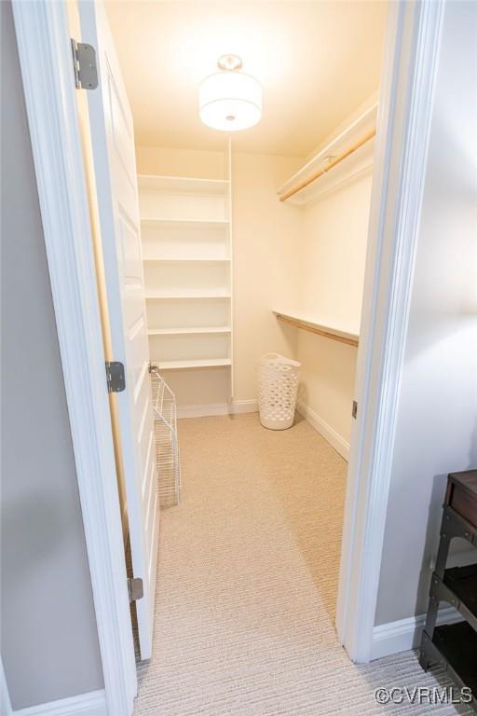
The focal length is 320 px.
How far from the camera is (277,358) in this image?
3.06 meters

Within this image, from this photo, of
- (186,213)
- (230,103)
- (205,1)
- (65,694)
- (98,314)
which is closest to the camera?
(98,314)

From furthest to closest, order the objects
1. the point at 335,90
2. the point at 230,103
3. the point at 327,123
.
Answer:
the point at 327,123
the point at 335,90
the point at 230,103

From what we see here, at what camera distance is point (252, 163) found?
9.64 ft

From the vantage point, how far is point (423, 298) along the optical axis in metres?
0.94

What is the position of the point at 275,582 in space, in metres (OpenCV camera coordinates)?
(0.17, 1.05, 1.51)

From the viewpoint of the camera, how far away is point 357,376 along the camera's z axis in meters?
1.06

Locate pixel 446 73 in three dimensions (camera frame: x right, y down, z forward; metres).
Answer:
(0.52, -0.72, 0.81)

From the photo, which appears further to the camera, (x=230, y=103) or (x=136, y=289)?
(x=230, y=103)

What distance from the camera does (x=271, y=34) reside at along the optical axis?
1495 mm

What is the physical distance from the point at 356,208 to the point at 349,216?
98 mm

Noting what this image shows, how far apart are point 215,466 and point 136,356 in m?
1.53

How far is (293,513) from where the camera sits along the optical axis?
1962 millimetres

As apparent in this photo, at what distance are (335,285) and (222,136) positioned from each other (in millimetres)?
1477

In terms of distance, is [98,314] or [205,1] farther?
[205,1]

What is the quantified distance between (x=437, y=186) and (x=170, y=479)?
7.15 feet

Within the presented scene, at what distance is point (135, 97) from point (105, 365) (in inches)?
79.2

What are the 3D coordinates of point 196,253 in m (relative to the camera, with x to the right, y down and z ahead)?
(-0.39, -0.97, 2.99)

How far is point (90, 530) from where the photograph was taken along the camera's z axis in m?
0.88

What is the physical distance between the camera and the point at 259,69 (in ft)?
5.74

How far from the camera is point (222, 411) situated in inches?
133

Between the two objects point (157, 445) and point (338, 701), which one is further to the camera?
point (157, 445)

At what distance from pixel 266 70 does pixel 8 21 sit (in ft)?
5.09
